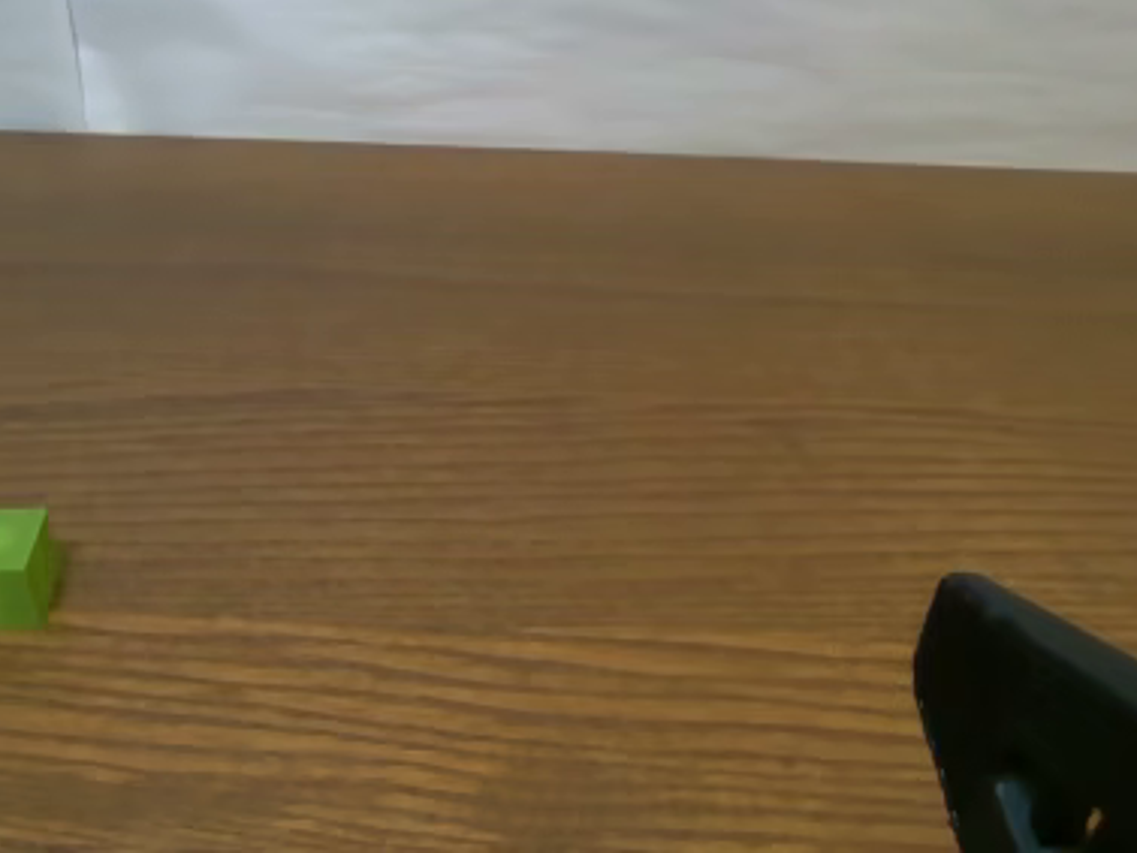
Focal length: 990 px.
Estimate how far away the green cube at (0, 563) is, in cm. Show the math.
Real span ≈ 3.6 cm
Opposite edges: (0, 510), (0, 628)
Span in pixels = 628 - 510 = 118 px
Depth = focal length · real span / span in pixels = 990 · 3.6 / 118 = 30.2 cm
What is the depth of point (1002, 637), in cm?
8.5
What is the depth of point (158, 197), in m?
0.563
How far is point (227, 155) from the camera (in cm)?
61.4
